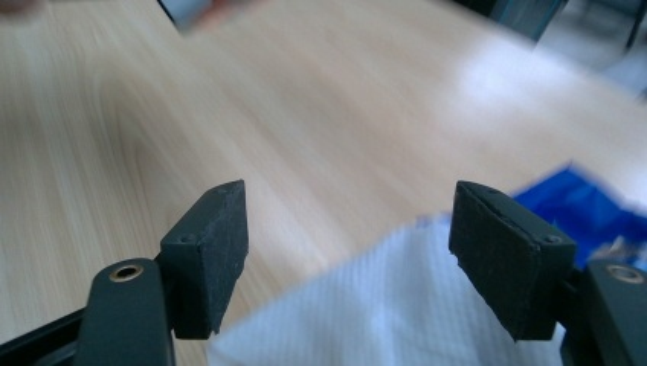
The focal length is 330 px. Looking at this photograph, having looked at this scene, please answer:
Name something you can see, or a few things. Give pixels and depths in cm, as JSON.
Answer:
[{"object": "white wipe", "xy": [382, 321], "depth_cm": 15.3}]

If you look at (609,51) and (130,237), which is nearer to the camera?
(130,237)

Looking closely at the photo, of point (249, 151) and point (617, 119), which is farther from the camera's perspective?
point (617, 119)

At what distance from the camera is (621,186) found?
24.7 cm

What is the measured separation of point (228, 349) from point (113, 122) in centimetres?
17.3

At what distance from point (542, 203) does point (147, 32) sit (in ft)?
1.158

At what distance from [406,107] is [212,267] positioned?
0.803 ft

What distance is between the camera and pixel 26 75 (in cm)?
24.7

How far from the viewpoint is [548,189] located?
18.5 centimetres

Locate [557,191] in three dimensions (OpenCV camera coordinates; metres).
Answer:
(0.131, 0.005, 0.183)

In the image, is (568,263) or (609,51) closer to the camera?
(568,263)

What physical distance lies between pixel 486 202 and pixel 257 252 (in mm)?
118

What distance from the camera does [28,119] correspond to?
0.215 metres

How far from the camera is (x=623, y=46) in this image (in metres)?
2.447

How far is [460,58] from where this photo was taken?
365 millimetres

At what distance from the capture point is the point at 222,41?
0.320m

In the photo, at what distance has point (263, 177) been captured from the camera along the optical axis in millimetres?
206

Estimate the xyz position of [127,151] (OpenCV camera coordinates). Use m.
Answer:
(-0.122, -0.019, 0.206)
